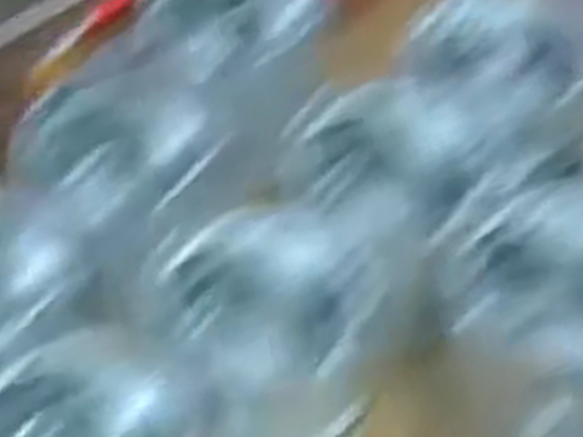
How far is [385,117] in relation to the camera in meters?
0.677

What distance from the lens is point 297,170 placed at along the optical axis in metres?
0.644

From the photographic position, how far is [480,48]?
2.356ft

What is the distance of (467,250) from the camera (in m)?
0.615

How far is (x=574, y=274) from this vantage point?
0.618 metres

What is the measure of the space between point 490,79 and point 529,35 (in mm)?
41

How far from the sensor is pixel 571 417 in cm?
60.8

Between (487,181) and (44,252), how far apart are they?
20.5 centimetres

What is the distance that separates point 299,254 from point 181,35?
6.30 inches

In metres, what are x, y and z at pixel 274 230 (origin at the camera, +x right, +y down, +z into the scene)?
(-0.008, 0.005, 0.627)

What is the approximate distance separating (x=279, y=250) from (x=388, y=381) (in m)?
0.082

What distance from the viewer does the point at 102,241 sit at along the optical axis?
616 millimetres

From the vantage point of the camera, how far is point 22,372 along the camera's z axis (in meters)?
0.564

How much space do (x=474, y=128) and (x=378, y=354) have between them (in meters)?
0.124

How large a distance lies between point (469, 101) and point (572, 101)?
0.048 meters

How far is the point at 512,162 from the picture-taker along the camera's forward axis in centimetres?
67.4

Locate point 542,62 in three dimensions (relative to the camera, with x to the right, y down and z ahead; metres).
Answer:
(0.127, -0.080, 0.739)

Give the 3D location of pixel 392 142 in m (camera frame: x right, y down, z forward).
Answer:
(0.048, -0.036, 0.679)
